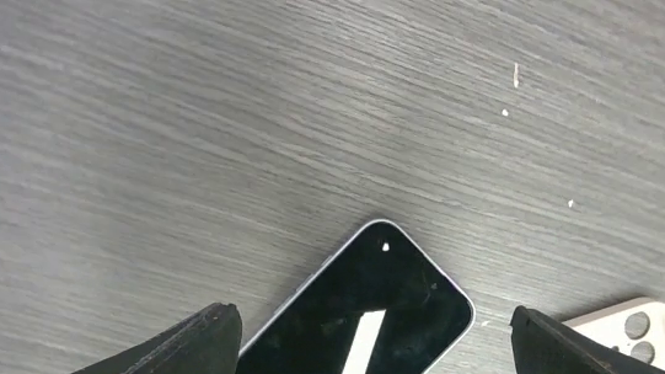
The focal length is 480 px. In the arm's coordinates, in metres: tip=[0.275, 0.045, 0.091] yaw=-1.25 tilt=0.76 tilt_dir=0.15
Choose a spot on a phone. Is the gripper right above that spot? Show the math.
Phone: at (342, 368)
Where the gripper would land: (351, 275)
Error right in the picture ≈ -0.004 m
Error up in the picture ≈ -0.045 m
Picture right, in the arm's axes = (cos(yaw), sin(yaw)) = (cos(-1.25), sin(-1.25)) = (0.315, -0.949)
Picture up, in the arm's axes = (-sin(yaw), cos(yaw)) = (0.949, 0.315)
Move = error right × picture right + error up × picture up = -0.004 × (0.315, -0.949) + (-0.045) × (0.949, 0.315) = (-0.044, -0.010) m
New position = tip + move = (0.275, 0.045) + (-0.044, -0.010) = (0.231, 0.035) m
Length of the move = √((-0.044)² + (-0.010)²) = 0.045 m
Lined up (within 0.02 m)? 0.045 ≥ 0.02, so no
